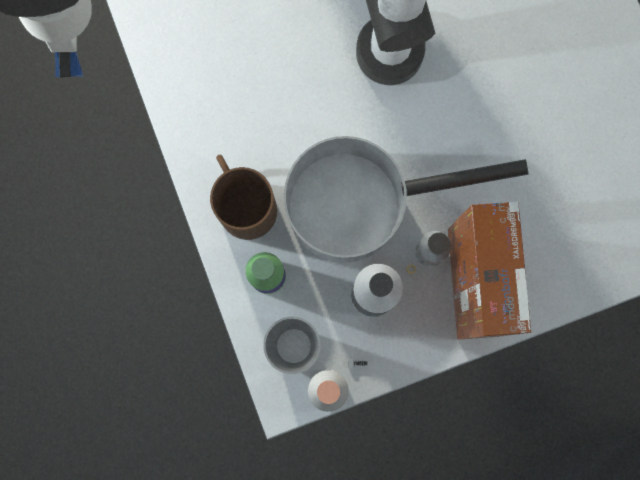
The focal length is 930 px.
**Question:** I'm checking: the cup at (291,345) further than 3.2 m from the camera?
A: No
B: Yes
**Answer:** A: No

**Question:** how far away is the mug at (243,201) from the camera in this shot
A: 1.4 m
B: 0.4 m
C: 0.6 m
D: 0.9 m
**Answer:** A: 1.4 m

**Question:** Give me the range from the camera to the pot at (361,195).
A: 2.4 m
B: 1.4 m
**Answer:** B: 1.4 m

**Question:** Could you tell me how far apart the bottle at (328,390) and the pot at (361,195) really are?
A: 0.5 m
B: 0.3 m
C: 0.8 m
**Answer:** B: 0.3 m

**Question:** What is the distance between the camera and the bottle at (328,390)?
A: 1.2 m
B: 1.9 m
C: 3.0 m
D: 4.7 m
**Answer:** A: 1.2 m

